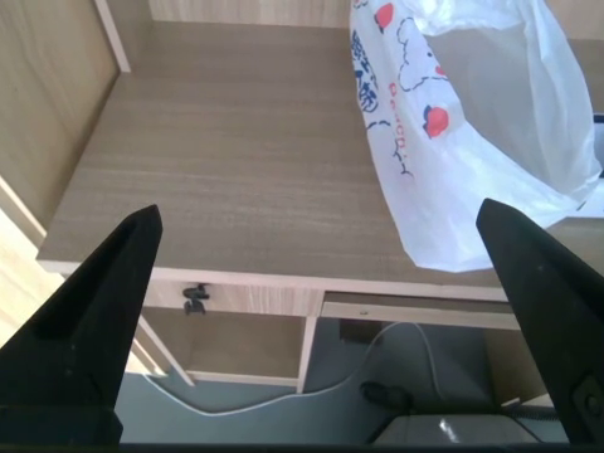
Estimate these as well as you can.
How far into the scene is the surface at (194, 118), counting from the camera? Maybe 542 mm.
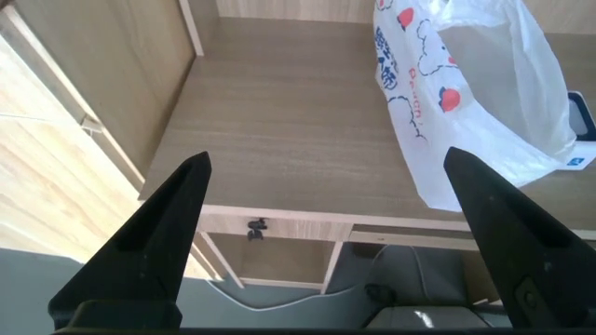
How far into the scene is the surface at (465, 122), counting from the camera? Maybe 305 mm.
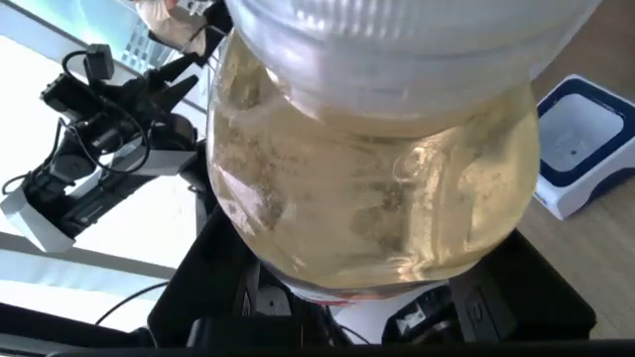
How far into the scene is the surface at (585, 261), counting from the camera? Maybe 297 mm.
